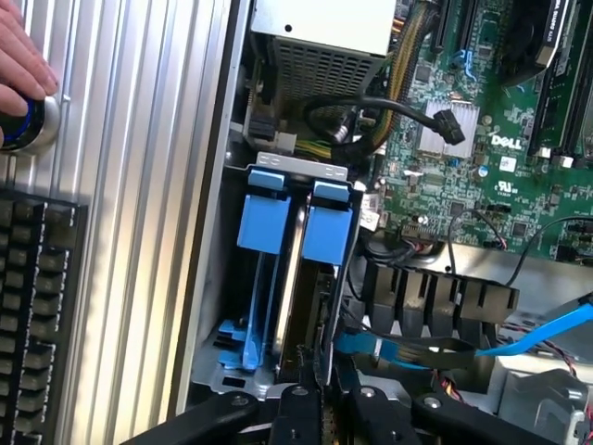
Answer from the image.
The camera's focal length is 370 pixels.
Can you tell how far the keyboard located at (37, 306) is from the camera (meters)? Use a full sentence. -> The keyboard located at (37, 306) sits 0.305 m from the camera.
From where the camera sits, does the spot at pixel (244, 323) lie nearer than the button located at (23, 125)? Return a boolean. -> True
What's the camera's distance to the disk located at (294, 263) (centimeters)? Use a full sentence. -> Along the camera's viewing axis, the disk located at (294, 263) is 18.7 cm out.
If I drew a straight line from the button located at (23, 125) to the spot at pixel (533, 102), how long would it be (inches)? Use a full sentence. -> Taking depth into account, the button located at (23, 125) and the spot at pixel (533, 102) are 16.9 in apart.
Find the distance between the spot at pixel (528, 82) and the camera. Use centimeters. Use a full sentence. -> Along the camera's viewing axis, the spot at pixel (528, 82) is 30.7 cm out.
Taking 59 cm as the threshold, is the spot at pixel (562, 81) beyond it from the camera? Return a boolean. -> False
